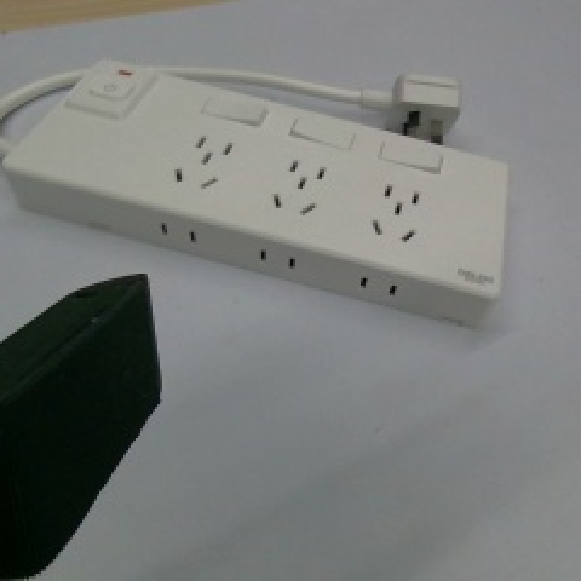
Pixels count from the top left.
If the image were flipped so that left becomes right, which side of the plug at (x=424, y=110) would the power strip be on, left or right?
A) right
B) left
A) right

In image pixels, stepping by dx = x of the plug minus x of the power strip moves you which way, right or left?
A) left
B) right
B) right

